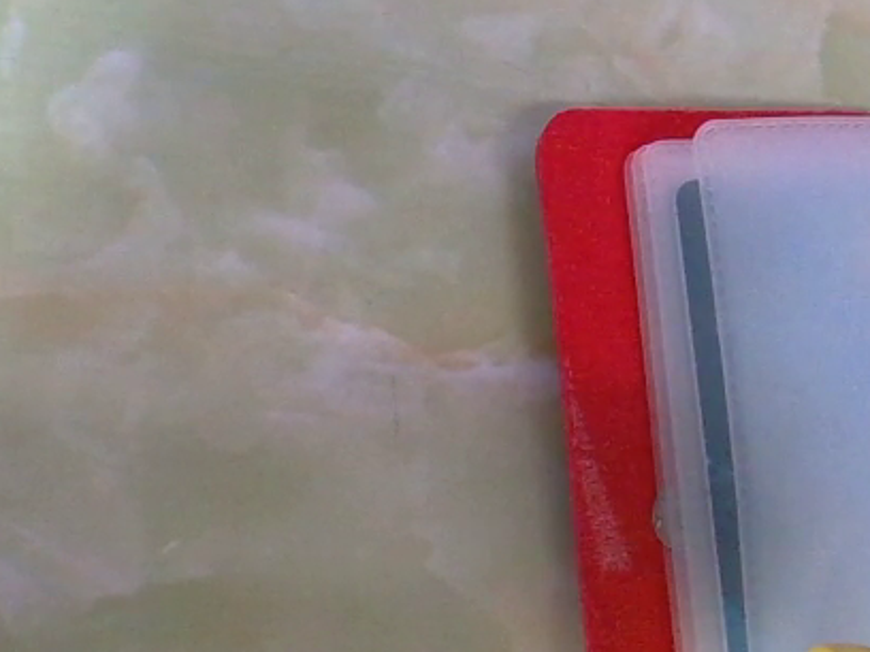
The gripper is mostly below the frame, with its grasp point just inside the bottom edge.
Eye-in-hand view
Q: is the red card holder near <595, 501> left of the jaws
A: no
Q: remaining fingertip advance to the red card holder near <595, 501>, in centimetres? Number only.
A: 1.5
